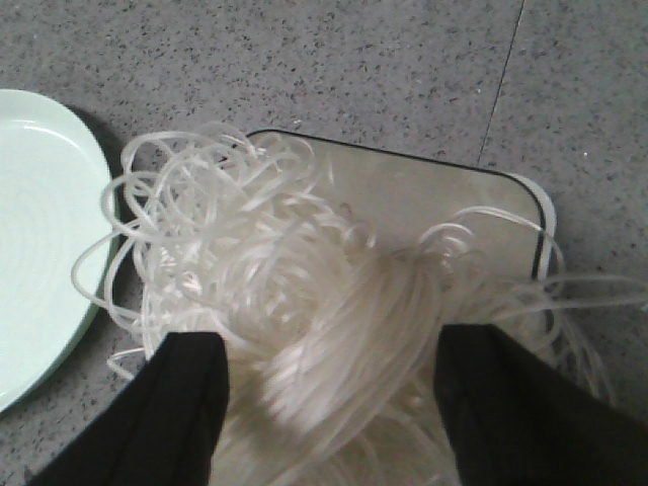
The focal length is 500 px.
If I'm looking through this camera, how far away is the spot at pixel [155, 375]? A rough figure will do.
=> 0.09 m
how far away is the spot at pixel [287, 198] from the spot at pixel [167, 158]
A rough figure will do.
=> 0.12 m
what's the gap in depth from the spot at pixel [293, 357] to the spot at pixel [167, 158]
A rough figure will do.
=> 0.14 m
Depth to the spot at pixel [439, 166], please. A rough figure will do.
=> 0.20 m
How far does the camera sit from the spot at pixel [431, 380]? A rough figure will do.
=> 0.13 m
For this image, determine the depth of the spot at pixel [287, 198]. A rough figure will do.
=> 0.17 m
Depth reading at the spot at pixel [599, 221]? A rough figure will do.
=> 0.22 m
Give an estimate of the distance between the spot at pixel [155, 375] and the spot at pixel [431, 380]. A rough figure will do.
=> 0.07 m
